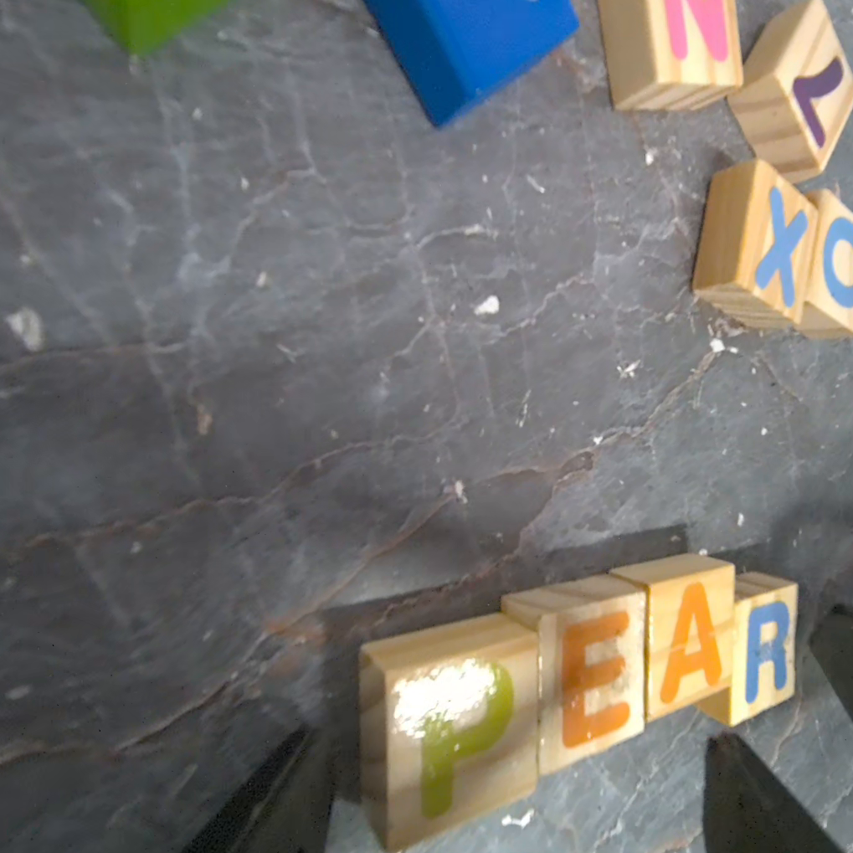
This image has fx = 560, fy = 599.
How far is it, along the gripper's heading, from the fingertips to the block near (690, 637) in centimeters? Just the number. 3.5
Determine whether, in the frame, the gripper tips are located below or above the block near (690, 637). below
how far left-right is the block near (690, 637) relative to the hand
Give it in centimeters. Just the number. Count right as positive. 4.2
